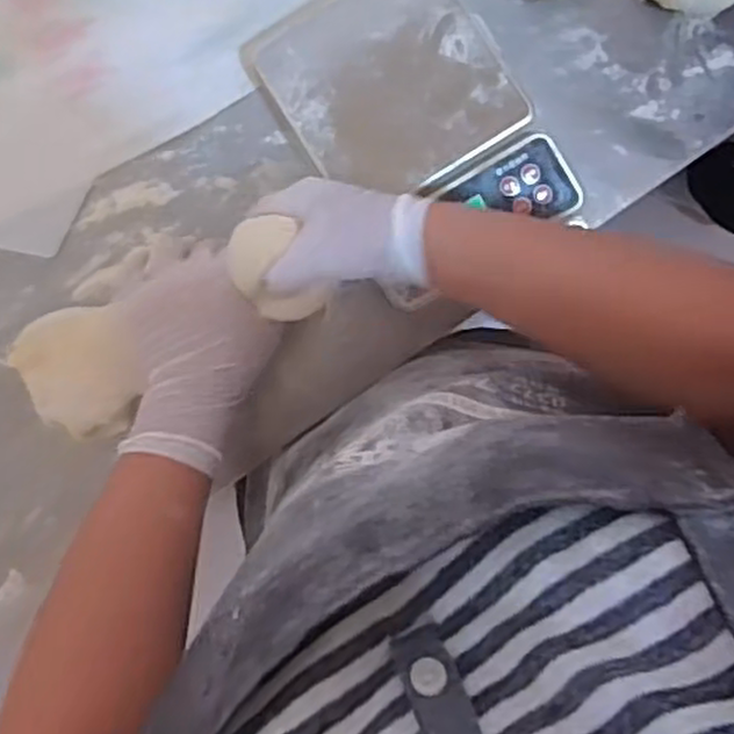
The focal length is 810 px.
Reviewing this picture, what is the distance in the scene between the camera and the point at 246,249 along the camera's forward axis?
47.6cm

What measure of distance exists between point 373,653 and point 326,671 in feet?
0.050

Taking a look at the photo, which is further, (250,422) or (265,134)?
(250,422)

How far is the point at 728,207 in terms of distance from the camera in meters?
1.216

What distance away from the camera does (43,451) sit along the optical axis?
604 millimetres

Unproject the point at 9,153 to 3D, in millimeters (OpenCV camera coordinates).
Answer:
(-269, -161, 574)

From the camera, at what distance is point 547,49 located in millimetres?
567

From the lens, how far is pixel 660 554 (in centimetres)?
24.1

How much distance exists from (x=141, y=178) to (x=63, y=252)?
0.261 feet

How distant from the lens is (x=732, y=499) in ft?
0.801

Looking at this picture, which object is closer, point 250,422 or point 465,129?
point 465,129

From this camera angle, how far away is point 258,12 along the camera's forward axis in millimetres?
543

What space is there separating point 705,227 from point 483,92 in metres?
1.055

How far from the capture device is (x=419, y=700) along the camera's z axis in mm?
259

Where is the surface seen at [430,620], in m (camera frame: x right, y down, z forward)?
(0.018, 0.074, 0.276)

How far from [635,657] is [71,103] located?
0.513 metres

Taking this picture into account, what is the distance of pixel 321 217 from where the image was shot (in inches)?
18.25

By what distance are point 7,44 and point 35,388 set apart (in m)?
0.256

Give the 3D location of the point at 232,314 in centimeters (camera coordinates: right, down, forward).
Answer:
(-8.3, -3.6, 49.2)

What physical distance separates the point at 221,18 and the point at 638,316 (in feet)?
1.146
